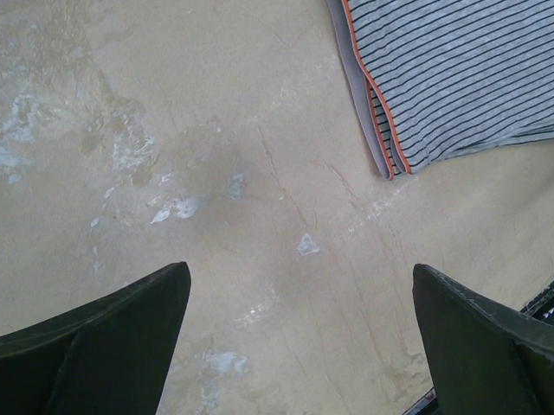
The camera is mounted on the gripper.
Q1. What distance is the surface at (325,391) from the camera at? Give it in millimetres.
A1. 306 mm

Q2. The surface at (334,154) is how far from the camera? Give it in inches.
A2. 10.9 in

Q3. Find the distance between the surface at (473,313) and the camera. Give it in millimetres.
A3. 87 mm

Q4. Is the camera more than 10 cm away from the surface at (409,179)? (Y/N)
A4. Y

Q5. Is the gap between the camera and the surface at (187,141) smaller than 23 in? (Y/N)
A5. Y

